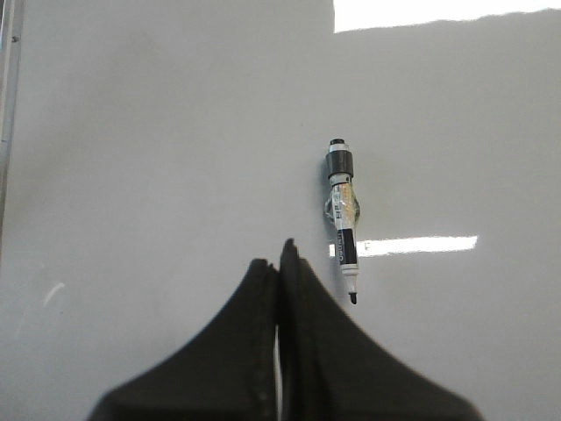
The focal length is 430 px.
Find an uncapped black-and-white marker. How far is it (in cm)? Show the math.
Location: (342, 220)
Opposite edges: (341, 139), (341, 274)
Span in pixels = 274 - 139 = 135 px
Physical span ≈ 11.6 cm
Depth = focal length × physical span / span in pixels = 430 × 11.6 / 135 = 36.9 cm
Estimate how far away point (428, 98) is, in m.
0.40
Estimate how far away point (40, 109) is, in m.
0.41
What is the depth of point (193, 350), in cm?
7.3
